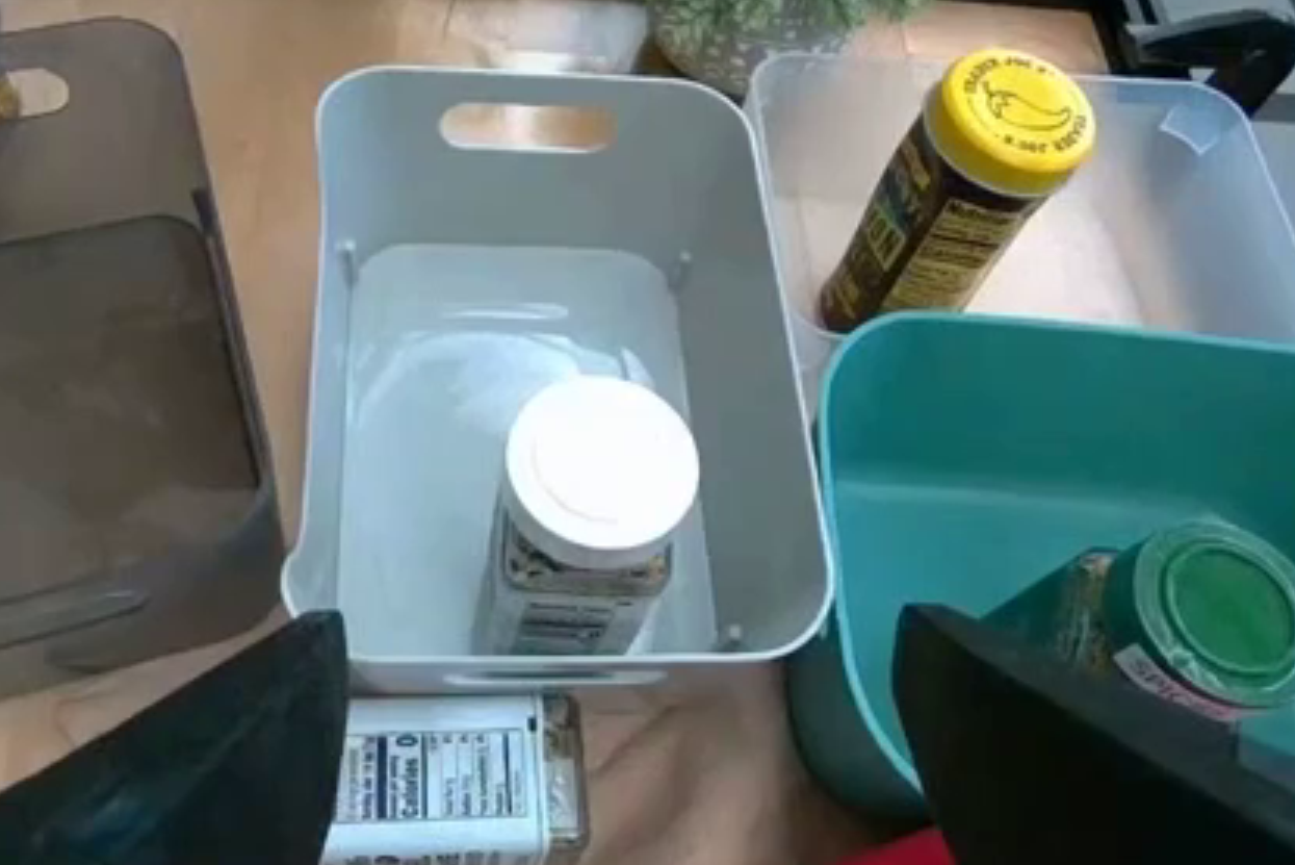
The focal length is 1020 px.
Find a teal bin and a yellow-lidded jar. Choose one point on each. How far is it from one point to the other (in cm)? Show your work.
Teal bin: at (987, 429), depth ≈ 34.1 cm
Yellow-lidded jar: at (956, 185), depth ≈ 30.8 cm
Offset across the image ≈ 7.6 cm
Depth offset = 34.1 - 30.8 = 3.3 cm
Distance = sqrt(offset across the image^2 + depth offset^2) = sqrt(7.6^2 + 3.3^2) = 8.3 cm
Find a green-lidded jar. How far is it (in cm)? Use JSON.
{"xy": [1209, 626], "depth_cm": 22.8}
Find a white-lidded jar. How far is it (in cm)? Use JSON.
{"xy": [594, 516], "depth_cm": 22.8}
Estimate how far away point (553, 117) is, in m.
0.388
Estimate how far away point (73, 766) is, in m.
0.072
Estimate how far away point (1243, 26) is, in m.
0.435
